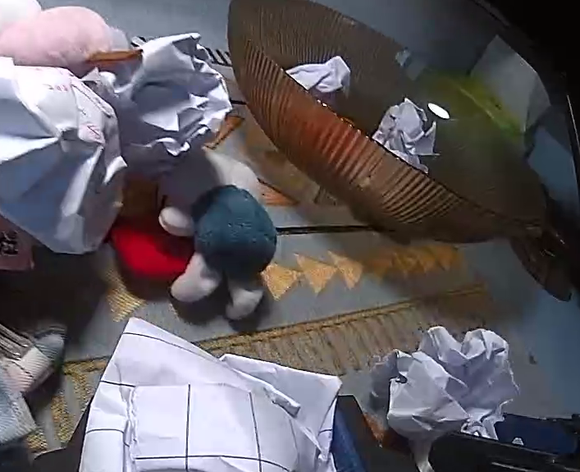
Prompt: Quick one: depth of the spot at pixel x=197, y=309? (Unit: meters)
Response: 0.210

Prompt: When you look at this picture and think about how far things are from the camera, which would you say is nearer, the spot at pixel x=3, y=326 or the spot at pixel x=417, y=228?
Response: spot at pixel x=3, y=326

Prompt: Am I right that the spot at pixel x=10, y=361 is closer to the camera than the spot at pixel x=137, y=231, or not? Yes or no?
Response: yes

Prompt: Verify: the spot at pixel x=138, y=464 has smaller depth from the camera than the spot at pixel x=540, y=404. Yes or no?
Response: yes

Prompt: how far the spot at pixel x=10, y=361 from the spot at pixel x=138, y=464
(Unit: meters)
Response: 0.079

